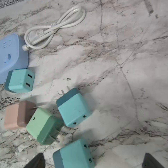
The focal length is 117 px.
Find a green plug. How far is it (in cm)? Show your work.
Pixel: (42, 126)
Endpoints: (30, 119), (57, 135)
Apparent size = √((57 - 30)² + (135 - 119)²) = 31 px
Actual size ≈ 5.0 cm
Depth = focal length × actual size / apparent size = 117 × 5.0 / 31 = 18.9 cm
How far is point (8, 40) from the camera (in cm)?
27.3
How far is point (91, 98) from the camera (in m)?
0.20
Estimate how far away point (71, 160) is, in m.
0.15
